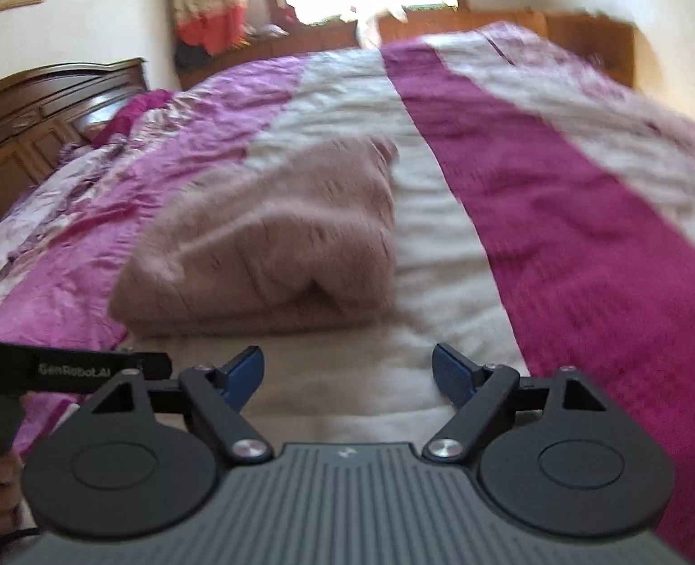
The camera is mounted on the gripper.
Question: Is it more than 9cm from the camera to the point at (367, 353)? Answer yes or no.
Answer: yes

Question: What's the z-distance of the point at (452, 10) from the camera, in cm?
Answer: 166.0cm

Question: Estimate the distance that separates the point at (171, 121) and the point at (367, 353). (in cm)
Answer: 121.8cm

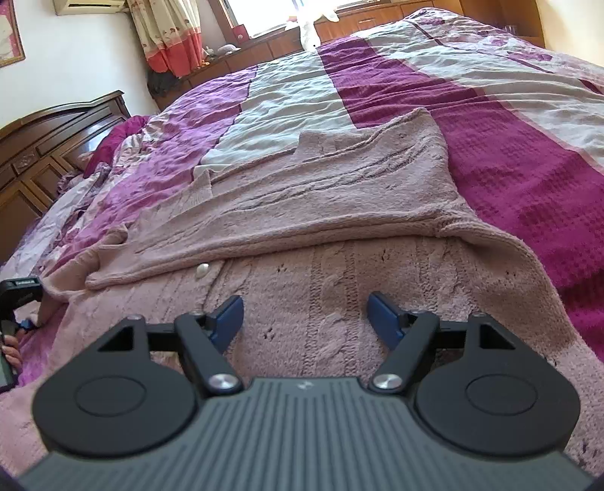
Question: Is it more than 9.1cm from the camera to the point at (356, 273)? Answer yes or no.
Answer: yes

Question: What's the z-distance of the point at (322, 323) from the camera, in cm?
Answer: 14.1cm

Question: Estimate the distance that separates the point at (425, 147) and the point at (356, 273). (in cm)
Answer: 13.3cm

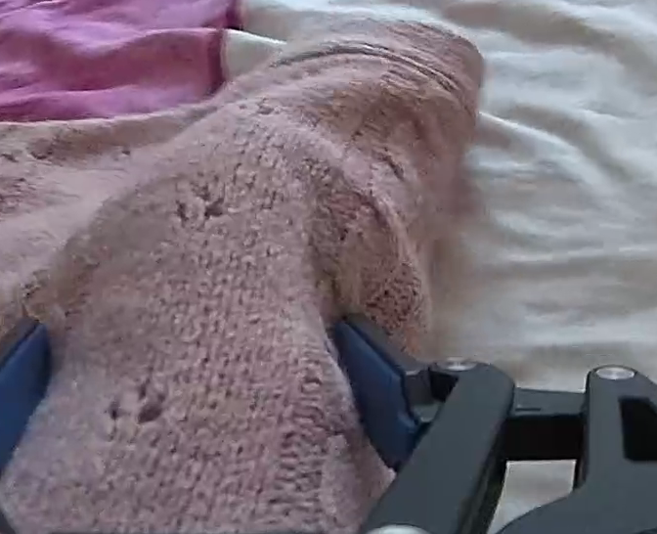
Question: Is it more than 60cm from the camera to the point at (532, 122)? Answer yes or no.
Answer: no

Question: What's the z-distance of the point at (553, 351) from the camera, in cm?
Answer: 17.7cm

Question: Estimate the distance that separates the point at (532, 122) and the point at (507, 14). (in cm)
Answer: 8.0cm

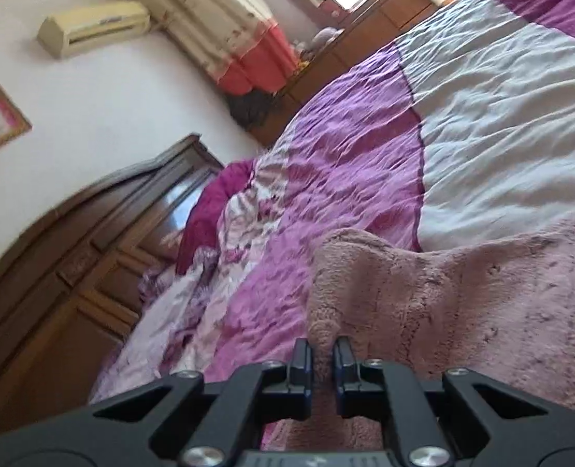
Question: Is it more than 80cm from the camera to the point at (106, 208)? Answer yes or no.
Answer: yes

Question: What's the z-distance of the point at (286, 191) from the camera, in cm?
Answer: 99.8cm

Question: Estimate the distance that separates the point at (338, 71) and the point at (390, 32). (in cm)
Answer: 38.7cm

